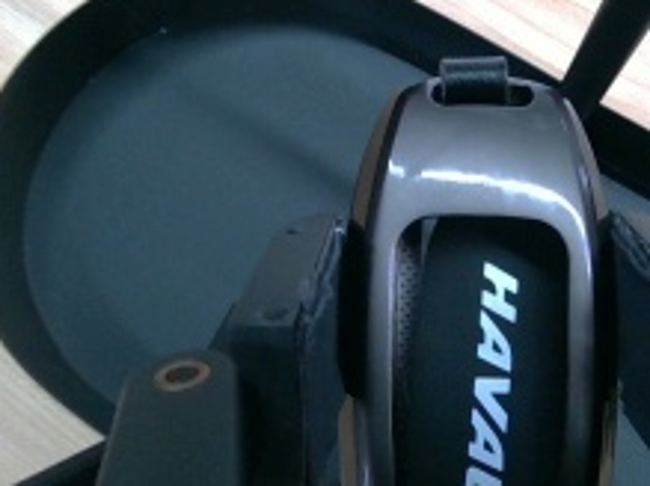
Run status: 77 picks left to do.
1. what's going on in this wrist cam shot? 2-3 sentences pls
A glossy dark grey item that looks like a car key fob, with white lettering starting HAVA and a small black strap loop, is close to the camera between dark gripper parts. Behind it is a black tray with a rounded end and a raised rim. The tray sits on a pale wood-look surface.
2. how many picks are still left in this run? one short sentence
There are 77 picks left.
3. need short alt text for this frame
A glossy dark key fob with white lettering held near a black rounded tray on a light wood-look surface.
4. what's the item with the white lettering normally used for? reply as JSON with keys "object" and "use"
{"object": "car key fob", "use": "locking, unlocking and starting a car"}
5. Estimate the distance from the camera to the black oval tray located at (164, 167). Measure in millimeters. No need to be exact. Tell me briefly.
Somewhere near 227 mm.
